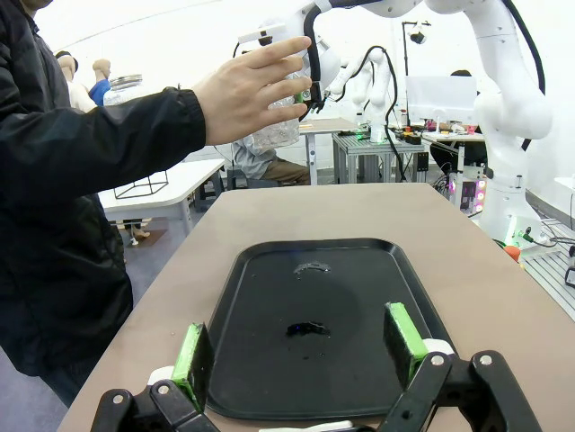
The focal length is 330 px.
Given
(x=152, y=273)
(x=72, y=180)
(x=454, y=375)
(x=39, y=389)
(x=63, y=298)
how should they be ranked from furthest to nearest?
(x=152, y=273)
(x=39, y=389)
(x=63, y=298)
(x=72, y=180)
(x=454, y=375)

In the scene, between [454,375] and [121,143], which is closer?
[454,375]

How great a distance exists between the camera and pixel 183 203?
1053mm

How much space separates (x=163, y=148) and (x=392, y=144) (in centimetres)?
210.2

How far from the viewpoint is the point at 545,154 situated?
2.578m

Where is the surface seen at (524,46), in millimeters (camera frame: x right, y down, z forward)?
(2485, -1838, 2403)

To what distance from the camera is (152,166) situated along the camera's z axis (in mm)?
327

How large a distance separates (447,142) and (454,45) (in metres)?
1.987

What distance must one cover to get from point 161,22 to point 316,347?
14.827 feet

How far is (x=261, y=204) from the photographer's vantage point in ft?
2.569

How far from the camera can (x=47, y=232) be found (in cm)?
37.1

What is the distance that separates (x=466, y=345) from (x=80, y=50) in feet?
17.553

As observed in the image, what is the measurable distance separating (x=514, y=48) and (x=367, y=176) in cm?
189.7

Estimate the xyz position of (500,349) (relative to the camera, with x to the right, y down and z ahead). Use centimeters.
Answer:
(23.5, 14.1, 28.5)

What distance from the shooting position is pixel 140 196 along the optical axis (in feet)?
3.066

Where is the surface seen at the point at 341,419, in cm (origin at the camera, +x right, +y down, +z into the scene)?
(4.7, 17.1, 24.3)

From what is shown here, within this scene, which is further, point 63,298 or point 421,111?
point 421,111

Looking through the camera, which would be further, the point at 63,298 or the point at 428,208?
the point at 428,208

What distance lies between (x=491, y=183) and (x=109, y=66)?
3.011 meters

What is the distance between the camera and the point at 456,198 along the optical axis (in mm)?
2448

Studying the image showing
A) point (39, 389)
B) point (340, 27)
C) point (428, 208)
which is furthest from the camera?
point (340, 27)

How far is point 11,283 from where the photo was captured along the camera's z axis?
33.3 cm

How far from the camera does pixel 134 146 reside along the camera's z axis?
30.7cm
